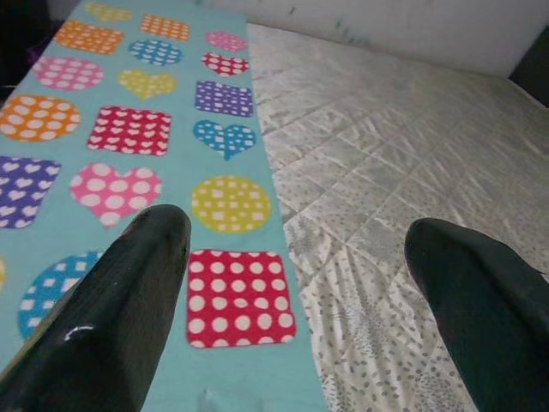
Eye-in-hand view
**What distance is there between the red dotted square at pixel (241, 297) and the spot at pixel (449, 268)? Use cm. Roughly is fine.**
Around 39 cm, point to point.

**How far into the scene is the spot at pixel (277, 312), counting from the camera? Use cm. Roughly is fine.**
Depth: 44 cm.

**What is the true 3D distance from the spot at pixel (345, 227) to the spot at pixel (223, 281)? Use cm. Roughly is fine.**
That's roughly 24 cm.

**Depth of the spot at pixel (196, 205) from the viewer? Use cm. Roughly is fine.**
Depth: 54 cm.

**Depth-wise, which is further back, the spot at pixel (345, 227) or the red dotted square at pixel (241, 297)?**
The spot at pixel (345, 227), I'd say.

**Which is closer to where the photo was taken from, the spot at pixel (358, 181) or the spot at pixel (184, 225)?**
It's the spot at pixel (184, 225).

**Find the distance between the spot at pixel (223, 281) and the camera. Use cm. Roughly is fine.**
It's roughly 46 cm from the lens.

